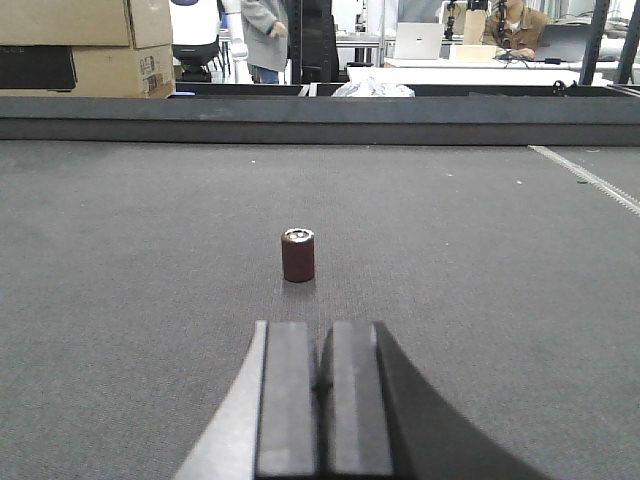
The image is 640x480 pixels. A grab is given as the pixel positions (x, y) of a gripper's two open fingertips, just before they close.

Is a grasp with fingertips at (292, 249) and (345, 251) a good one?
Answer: No

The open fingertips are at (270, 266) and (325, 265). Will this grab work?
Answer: Yes

